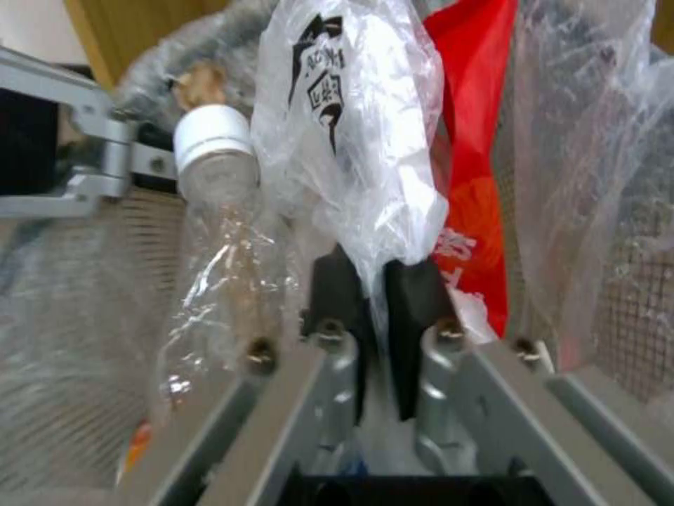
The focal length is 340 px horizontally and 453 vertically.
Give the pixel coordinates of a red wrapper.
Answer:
[477, 140]

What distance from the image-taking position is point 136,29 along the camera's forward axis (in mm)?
321

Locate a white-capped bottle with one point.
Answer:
[215, 175]
